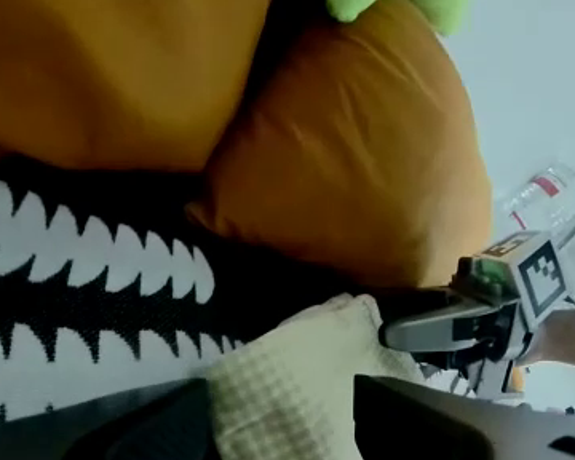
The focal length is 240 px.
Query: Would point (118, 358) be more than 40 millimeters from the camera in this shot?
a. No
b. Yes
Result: b
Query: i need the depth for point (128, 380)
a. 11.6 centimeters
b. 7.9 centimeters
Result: b
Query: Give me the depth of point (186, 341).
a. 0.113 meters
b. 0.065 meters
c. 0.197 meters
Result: a
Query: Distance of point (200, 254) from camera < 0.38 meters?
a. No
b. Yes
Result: b
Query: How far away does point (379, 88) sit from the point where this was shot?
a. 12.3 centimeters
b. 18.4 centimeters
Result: b
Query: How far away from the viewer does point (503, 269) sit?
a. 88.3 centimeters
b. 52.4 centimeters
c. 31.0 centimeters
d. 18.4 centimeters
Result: d
